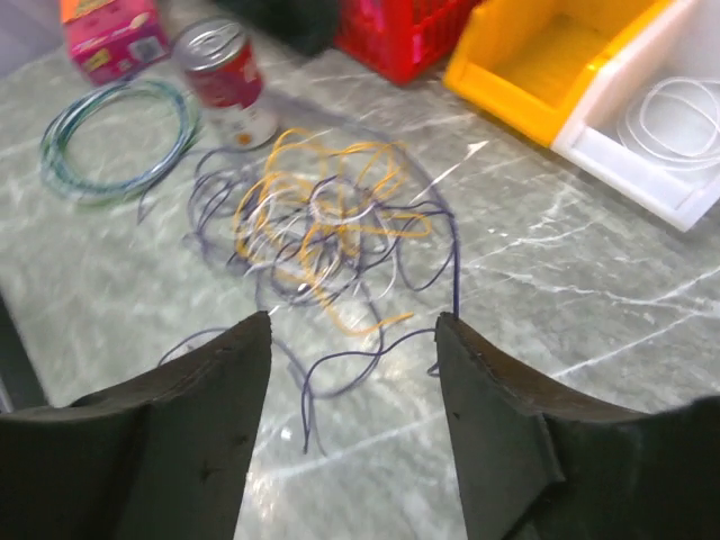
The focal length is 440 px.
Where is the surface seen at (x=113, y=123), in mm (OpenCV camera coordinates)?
(-285, -161, 489)

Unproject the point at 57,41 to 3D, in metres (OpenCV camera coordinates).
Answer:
(-0.415, -0.303, 0.584)

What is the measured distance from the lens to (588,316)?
1.074ft

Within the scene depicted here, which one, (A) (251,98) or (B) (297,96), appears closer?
(A) (251,98)

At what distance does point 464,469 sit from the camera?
4.37 inches

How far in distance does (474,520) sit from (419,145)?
0.365 m

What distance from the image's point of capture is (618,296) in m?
0.332

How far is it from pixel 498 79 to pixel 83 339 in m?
0.421

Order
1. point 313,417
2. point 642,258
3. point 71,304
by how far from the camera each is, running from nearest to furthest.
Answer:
point 313,417 < point 642,258 < point 71,304

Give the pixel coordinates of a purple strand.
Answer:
[456,259]

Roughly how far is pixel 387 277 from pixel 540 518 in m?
0.297

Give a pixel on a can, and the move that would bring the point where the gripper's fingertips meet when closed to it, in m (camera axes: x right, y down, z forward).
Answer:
(231, 86), offset (-0.112, -0.174, 0.227)

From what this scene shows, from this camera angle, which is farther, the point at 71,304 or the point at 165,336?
the point at 71,304

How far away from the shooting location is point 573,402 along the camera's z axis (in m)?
0.076

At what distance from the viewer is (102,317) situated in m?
0.378

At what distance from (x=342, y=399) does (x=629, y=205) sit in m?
0.282

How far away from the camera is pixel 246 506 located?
0.975 feet

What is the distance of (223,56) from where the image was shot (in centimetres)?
35.9

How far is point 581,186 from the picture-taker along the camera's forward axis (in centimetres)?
37.9
